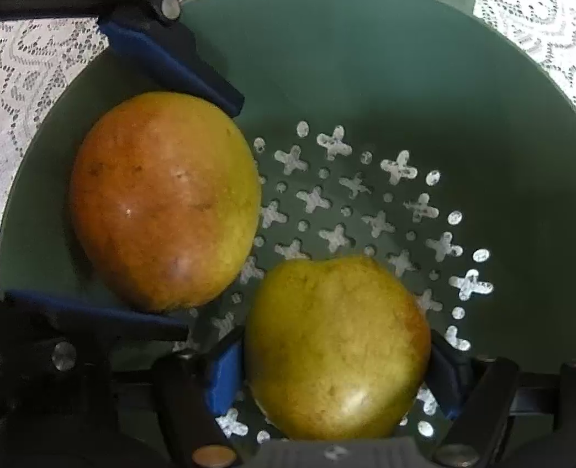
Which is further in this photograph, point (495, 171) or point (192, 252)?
point (495, 171)

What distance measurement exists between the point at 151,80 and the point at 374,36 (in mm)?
80

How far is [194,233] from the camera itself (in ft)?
0.351

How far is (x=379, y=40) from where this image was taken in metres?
0.136

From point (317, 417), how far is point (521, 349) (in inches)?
3.53

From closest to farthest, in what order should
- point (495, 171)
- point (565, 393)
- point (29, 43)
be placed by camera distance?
point (565, 393) → point (495, 171) → point (29, 43)

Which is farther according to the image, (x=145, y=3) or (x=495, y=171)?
(x=495, y=171)

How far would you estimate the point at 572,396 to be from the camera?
0.067m

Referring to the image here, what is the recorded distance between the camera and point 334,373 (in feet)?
0.339

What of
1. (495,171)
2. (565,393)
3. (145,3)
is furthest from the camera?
(495,171)

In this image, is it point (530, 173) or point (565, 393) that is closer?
point (565, 393)

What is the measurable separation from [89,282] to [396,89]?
5.28 inches

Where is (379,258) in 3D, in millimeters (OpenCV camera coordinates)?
(41, 11, 181)

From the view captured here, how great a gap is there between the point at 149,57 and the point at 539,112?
125 mm

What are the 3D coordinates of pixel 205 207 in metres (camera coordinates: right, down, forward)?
(-0.022, -0.007, 0.108)

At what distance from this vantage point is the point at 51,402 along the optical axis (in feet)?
0.243

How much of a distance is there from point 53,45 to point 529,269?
290 mm

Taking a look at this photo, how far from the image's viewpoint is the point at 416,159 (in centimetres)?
17.9

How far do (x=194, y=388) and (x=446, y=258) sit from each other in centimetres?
13.5

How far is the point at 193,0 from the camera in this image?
11.7cm

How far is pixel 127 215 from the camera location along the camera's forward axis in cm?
10.1

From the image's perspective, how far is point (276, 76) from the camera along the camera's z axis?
15.8 centimetres

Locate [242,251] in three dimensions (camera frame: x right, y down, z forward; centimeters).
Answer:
(-1.3, 0.5, 12.1)
